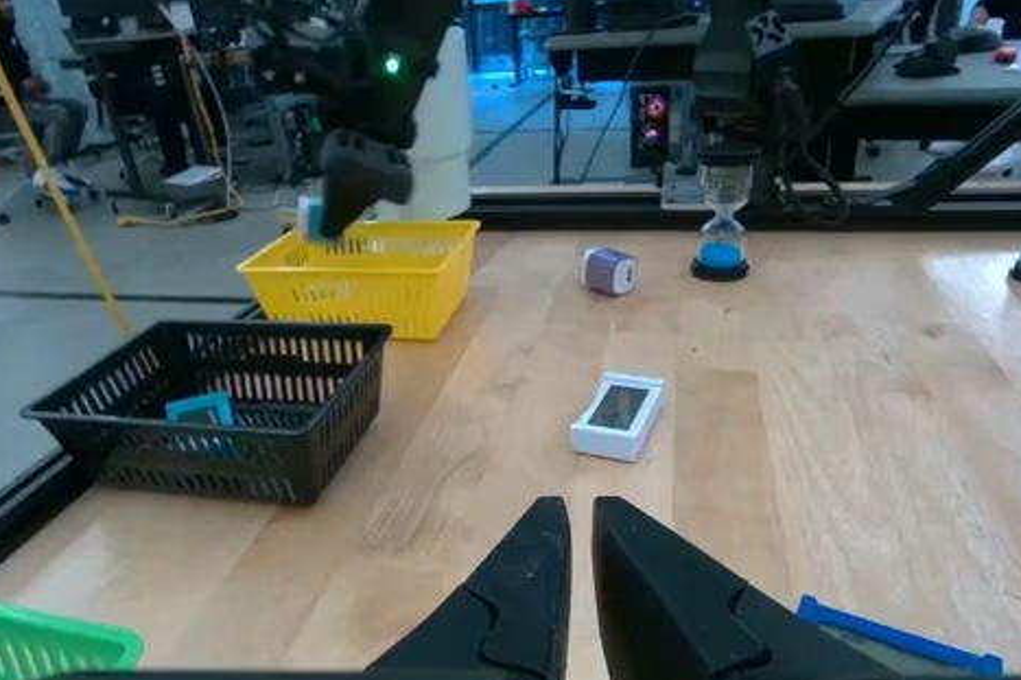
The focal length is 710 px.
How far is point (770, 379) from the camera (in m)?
0.421
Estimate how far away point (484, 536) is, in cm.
31.9
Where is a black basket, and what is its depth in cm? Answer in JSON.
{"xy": [296, 370], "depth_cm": 41.3}
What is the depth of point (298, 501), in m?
0.342
